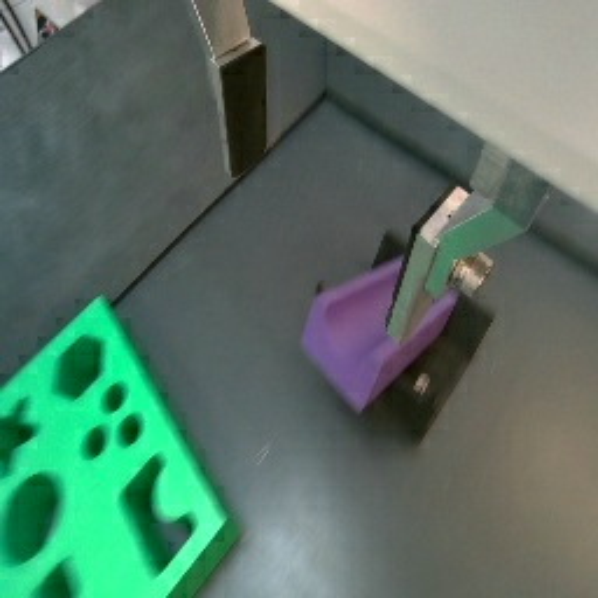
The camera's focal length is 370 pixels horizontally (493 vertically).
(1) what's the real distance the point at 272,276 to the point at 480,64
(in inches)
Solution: 14.3 inches
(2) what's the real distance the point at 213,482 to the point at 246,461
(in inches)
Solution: 1.3 inches
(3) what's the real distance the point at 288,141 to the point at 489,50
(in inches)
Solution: 18.6 inches
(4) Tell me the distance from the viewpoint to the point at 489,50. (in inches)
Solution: 2.4 inches
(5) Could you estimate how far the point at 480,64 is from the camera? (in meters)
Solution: 0.064 meters
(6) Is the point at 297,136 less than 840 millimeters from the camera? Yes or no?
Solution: yes
